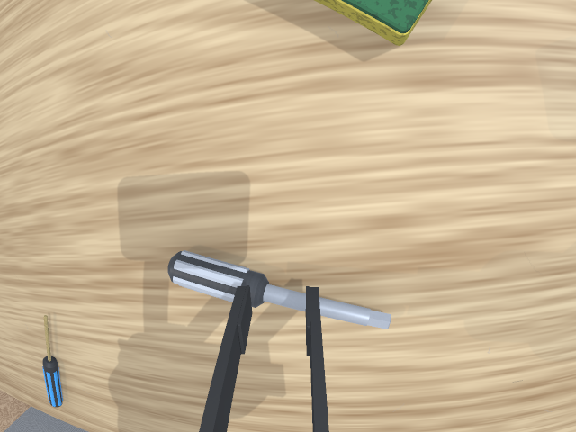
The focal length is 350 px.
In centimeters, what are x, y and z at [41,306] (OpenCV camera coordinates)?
(-19.8, 7.1, 22.5)

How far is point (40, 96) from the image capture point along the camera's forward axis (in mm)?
175

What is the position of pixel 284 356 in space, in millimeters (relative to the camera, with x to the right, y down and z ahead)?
(-3, 76, 178)

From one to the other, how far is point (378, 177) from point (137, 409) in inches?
9.66

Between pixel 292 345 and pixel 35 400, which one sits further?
pixel 35 400

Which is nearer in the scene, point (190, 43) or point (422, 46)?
point (422, 46)

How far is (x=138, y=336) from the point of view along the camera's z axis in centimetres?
20.2

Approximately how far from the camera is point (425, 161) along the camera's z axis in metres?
0.136

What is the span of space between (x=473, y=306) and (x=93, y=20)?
252 millimetres

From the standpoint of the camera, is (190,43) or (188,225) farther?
(188,225)

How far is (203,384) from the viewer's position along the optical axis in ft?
0.655

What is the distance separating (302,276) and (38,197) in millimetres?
184

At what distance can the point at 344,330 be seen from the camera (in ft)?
0.544

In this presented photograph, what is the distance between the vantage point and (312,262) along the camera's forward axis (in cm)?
16.0

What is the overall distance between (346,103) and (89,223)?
16.0 centimetres

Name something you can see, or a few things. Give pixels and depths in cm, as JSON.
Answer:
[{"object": "screwdriver", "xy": [233, 275], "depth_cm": 15.6}]

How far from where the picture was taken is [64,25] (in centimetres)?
15.9

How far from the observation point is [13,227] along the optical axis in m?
0.211
